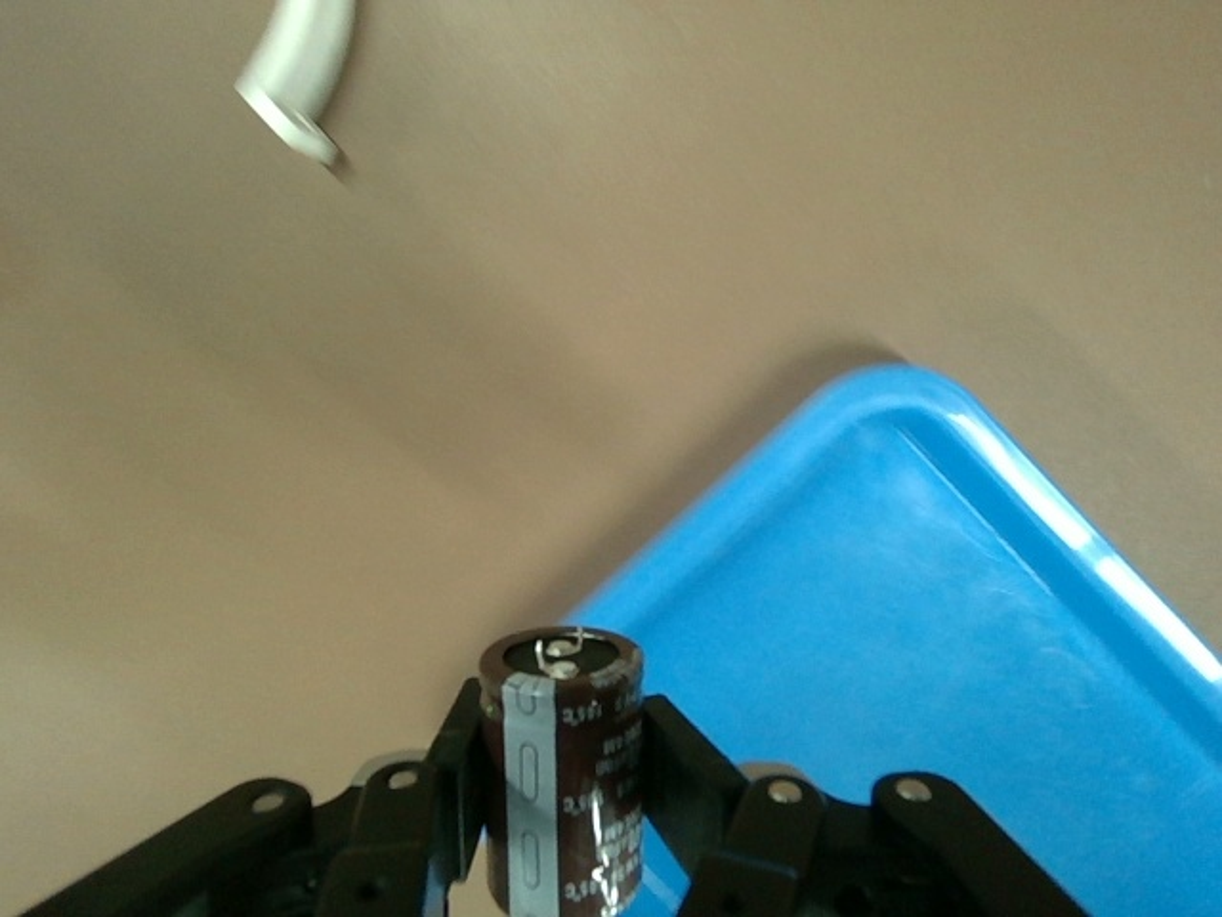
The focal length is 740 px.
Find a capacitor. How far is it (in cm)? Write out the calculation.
Position in the image: (562, 686)
Edges: (499, 771), (640, 771)
Span in the image = 640 − 499 = 141 px
Real span ≈ 2.5 cm
Depth = focal length × real span / span in the image = 740 × 2.5 / 141 = 13.1 cm
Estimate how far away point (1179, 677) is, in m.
0.257
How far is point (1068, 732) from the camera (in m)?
0.293
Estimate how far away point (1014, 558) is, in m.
0.283
